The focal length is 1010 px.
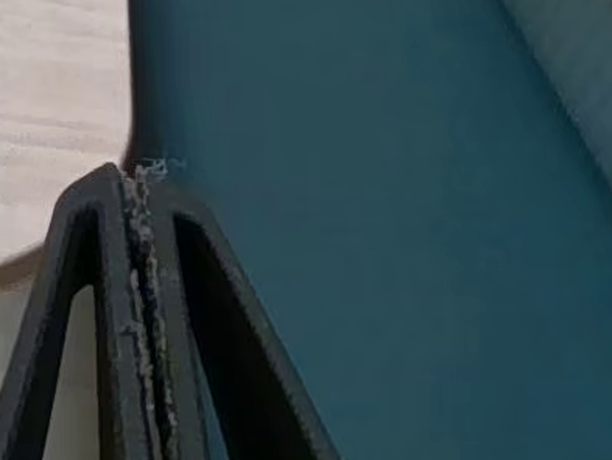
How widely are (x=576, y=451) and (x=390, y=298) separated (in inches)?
7.29

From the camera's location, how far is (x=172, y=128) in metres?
0.975

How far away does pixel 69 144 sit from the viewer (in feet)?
1.449

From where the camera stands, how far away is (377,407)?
0.814 metres

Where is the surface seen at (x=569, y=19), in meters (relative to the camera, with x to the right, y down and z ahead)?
(0.289, -0.242, 1.279)

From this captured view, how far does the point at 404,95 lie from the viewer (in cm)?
114.7

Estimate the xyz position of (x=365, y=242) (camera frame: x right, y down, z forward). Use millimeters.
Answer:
(46, 12, 950)

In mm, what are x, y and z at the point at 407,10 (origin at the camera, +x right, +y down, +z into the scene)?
(111, -264, 1286)

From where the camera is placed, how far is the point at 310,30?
3.880 feet

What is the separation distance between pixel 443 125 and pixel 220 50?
0.810ft

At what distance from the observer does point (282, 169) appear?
98.5 cm

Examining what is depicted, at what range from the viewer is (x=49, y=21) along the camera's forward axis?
505 millimetres

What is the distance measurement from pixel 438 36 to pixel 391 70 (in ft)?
0.374

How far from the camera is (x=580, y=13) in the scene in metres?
1.263

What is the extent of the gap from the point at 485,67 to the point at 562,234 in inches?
10.52

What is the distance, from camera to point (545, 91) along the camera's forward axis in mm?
1248

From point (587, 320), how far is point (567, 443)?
0.499ft
